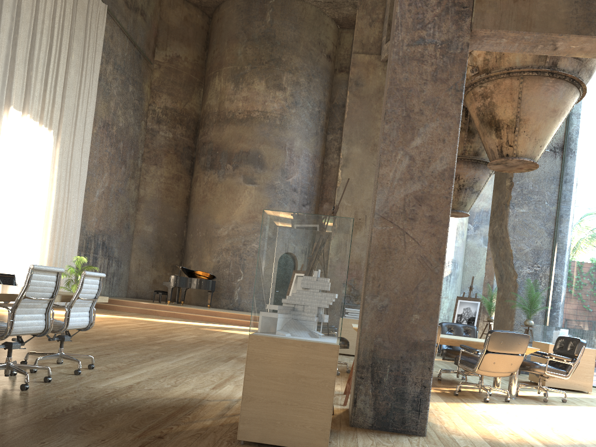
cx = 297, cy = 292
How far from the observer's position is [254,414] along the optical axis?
3.32 m

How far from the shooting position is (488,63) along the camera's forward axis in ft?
26.8

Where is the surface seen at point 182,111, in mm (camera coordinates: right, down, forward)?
(-4357, -6833, 19289)

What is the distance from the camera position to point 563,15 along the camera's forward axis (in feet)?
13.4

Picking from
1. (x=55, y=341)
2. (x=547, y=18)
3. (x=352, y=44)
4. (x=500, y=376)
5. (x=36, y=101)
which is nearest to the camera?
(x=547, y=18)

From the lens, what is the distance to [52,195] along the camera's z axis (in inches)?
510

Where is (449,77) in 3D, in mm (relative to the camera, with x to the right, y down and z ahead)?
(1229, -1754, 4161)

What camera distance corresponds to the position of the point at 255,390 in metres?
3.32

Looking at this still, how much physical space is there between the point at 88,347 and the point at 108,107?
36.8ft

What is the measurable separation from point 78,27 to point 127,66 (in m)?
3.33

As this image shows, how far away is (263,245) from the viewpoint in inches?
1797

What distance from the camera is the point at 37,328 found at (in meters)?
4.44

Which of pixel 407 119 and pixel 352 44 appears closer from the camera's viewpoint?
pixel 407 119

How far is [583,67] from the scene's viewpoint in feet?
26.1

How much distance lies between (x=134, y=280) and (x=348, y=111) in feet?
35.4

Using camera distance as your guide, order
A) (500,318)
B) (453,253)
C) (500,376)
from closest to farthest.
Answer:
(500,376)
(500,318)
(453,253)

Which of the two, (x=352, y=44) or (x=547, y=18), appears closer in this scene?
(x=547, y=18)

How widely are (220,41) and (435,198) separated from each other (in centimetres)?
1733

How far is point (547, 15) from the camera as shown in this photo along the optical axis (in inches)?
161

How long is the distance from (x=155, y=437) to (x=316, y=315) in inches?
1126

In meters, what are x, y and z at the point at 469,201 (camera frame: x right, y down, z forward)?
(4.38, -2.34, 13.07)

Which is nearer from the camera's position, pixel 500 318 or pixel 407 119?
pixel 407 119

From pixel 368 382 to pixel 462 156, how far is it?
9.94m
